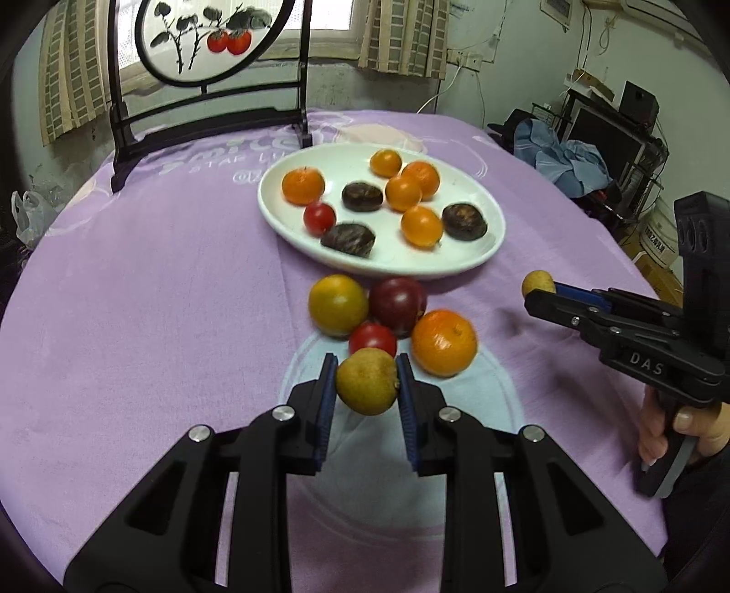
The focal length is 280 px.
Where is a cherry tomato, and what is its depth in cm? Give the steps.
Pixel: (368, 334)
Opposite edges: (350, 337), (396, 340)
Apparent size = √((396 − 350)² + (340 − 337)²) = 46 px
True size ≈ 2.8 cm
Depth = focal length × true size / apparent size = 280 × 2.8 / 46 = 17.0 cm
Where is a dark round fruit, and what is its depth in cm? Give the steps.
Pixel: (399, 301)
Opposite edges: (375, 285), (419, 318)
Apparent size = √((419 − 375)² + (318 − 285)²) = 55 px
True size ≈ 3.6 cm
Depth = focal length × true size / apparent size = 280 × 3.6 / 55 = 18.3 cm
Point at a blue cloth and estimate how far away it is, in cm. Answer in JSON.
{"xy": [574, 165], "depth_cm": 79.5}
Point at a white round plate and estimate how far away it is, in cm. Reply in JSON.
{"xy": [343, 163], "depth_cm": 33.5}
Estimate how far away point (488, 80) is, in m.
0.956
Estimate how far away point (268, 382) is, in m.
0.159
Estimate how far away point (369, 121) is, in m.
0.483
